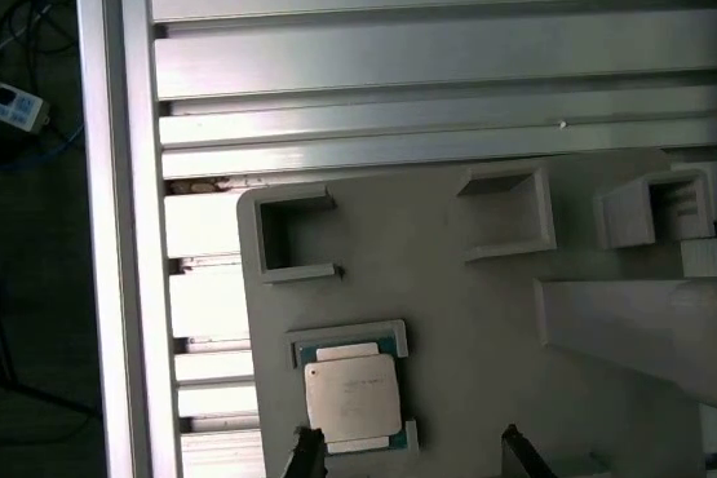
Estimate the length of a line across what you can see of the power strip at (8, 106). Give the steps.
True size ≈ 7.6 cm
Edges: (3, 121), (17, 87)
Size in the image = √((17 - 3)² + (121 - 87)²) = 37 px
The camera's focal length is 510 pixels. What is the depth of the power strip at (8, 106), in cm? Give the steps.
Depth = focal length · true size / size in the image = 510 · 7.6 / 37 = 104.8 cm
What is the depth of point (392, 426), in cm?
23.6
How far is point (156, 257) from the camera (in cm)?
25.6
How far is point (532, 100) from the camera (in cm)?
26.0
